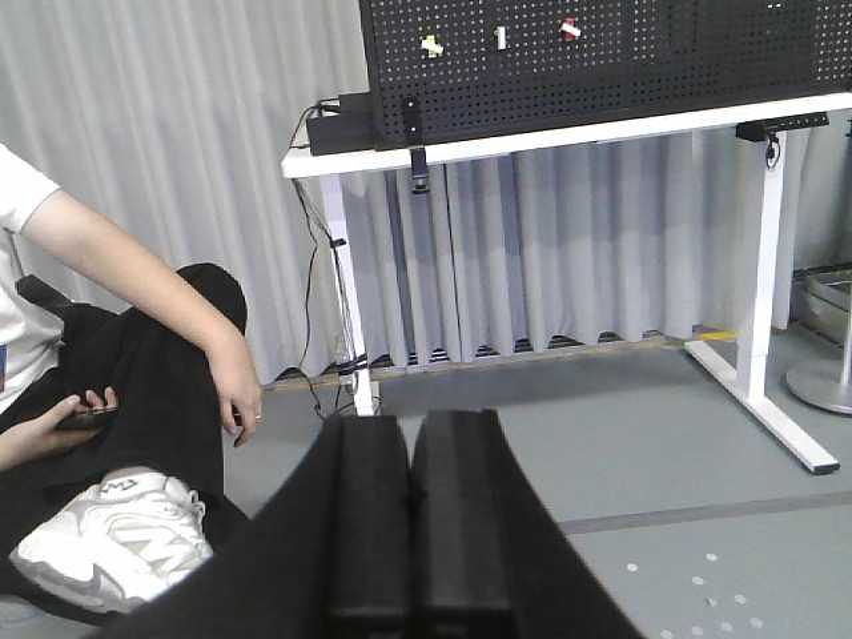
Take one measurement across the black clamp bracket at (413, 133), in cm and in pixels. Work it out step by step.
Physical size ≈ 18.1 cm
Opposite edges: (409, 96), (422, 194)
Size in the image = √((422 − 409)² + (194 − 96)²) = 99 px
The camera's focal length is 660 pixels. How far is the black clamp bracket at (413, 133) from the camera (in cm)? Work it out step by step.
Depth = focal length × physical size ÷ size in the image = 660 × 18.1 ÷ 99 = 120.7 cm
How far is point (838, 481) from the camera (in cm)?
147.3
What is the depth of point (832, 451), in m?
1.57
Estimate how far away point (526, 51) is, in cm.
121.2
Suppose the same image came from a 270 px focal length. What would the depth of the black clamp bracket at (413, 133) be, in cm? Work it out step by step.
Depth = focal length × physical size ÷ size in the image = 270 × 18.1 ÷ 99 = 49.4 cm
